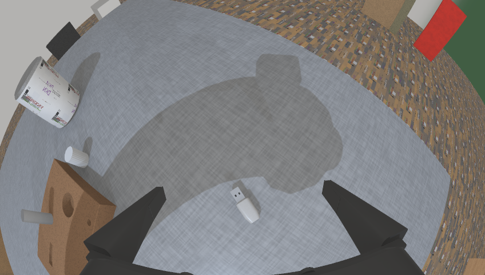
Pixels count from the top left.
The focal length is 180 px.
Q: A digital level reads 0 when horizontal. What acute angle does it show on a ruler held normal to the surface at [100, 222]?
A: 0 degrees.
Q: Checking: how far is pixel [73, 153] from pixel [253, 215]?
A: 212 mm.
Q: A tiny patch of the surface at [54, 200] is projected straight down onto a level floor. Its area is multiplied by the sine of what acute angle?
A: 90 degrees.
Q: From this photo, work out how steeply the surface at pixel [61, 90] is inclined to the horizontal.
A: 90 degrees.
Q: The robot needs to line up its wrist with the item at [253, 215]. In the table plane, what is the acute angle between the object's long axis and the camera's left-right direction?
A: 56 degrees.
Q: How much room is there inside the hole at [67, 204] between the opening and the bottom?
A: 13 mm.
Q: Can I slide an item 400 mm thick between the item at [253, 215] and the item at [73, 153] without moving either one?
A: No.
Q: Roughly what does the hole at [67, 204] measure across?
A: 29 mm.
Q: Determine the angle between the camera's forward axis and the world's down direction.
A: 21 degrees.
